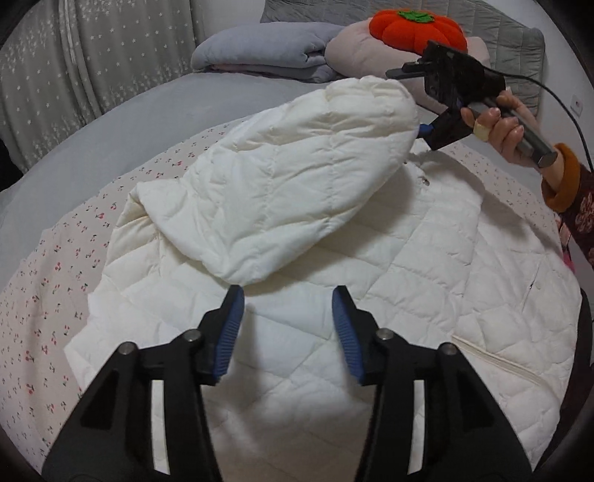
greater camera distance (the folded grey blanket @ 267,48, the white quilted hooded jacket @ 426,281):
the folded grey blanket
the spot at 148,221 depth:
0.183 metres
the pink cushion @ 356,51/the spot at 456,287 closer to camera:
the spot at 456,287
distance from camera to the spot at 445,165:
0.226 metres
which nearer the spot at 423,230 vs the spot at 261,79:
the spot at 423,230
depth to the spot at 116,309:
0.141 metres
